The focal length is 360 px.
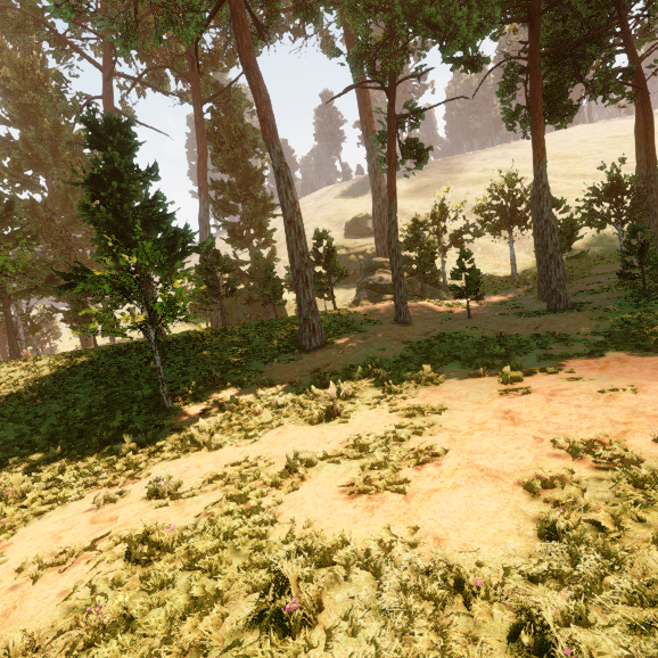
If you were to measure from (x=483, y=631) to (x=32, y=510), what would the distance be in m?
8.31

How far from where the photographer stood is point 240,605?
11.0 ft

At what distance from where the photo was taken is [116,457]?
9.16 m

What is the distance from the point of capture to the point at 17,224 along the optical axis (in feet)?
101

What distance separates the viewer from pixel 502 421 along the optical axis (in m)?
6.74

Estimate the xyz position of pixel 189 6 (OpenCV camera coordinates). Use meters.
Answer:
(-5.00, -11.50, 13.30)

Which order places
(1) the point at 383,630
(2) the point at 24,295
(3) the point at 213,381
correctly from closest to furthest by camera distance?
(1) the point at 383,630 < (3) the point at 213,381 < (2) the point at 24,295

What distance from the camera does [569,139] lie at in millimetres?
71786

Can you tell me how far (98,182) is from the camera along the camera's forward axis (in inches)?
607

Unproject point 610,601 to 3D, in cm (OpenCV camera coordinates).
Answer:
(208, 202, 267)

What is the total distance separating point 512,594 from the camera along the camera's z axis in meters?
2.84

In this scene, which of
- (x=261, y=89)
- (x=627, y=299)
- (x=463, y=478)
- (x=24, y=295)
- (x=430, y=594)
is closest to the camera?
(x=430, y=594)

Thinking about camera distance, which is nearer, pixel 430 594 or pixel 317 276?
pixel 430 594

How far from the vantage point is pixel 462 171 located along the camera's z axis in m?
73.6

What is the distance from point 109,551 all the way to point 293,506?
8.11ft

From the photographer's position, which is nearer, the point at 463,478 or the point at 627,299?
the point at 463,478

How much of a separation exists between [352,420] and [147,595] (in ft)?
18.1

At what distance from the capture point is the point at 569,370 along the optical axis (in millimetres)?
10029

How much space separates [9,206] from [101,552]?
34718mm

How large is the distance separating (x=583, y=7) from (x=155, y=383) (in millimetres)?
27595

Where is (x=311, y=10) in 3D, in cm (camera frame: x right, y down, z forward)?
(-92, -1614, 1906)

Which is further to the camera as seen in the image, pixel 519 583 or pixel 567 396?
pixel 567 396

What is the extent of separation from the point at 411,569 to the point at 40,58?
214ft
